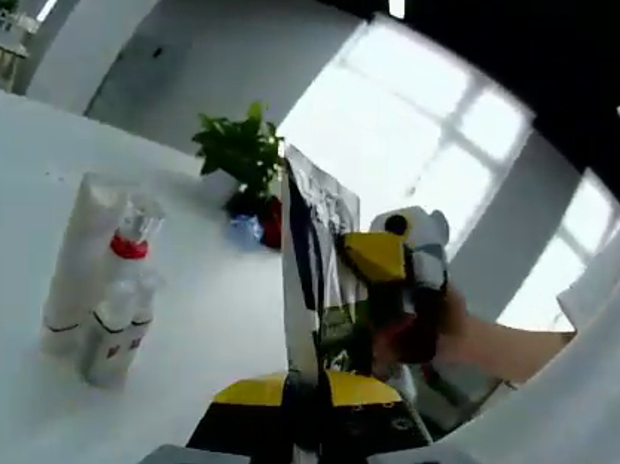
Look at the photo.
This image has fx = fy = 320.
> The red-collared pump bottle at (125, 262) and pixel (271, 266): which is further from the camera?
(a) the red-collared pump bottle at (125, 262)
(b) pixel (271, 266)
b
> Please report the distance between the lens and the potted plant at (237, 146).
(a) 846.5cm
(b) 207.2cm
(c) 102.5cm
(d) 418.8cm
c
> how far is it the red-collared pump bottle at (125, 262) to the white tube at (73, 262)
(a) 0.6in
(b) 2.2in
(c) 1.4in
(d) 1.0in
b
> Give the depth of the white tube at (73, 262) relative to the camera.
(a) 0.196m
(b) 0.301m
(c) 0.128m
a
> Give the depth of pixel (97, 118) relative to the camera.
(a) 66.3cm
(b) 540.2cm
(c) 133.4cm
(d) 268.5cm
d
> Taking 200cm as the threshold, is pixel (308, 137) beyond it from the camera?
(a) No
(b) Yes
b
